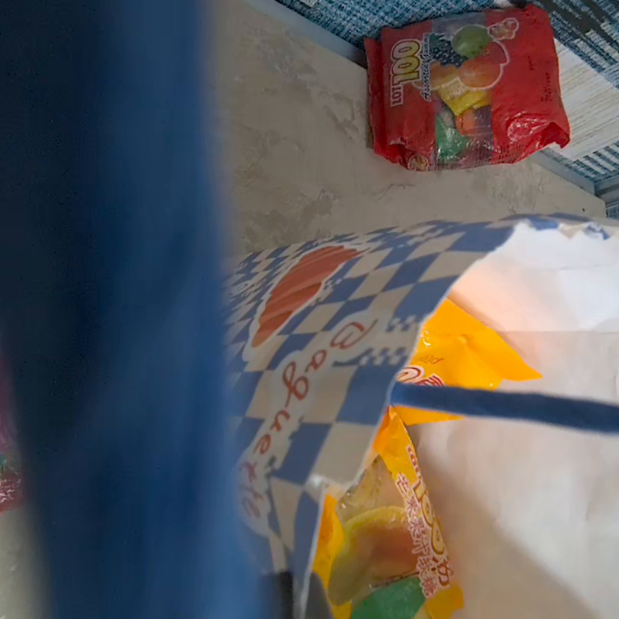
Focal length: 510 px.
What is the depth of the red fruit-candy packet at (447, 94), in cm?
45.4
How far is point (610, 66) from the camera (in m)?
0.576
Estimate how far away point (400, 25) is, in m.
0.530
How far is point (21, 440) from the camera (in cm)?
26.4
